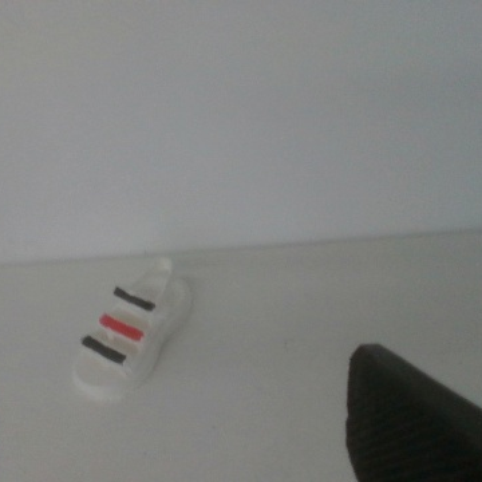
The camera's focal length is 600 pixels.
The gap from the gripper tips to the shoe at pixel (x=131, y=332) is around 35 centimetres.
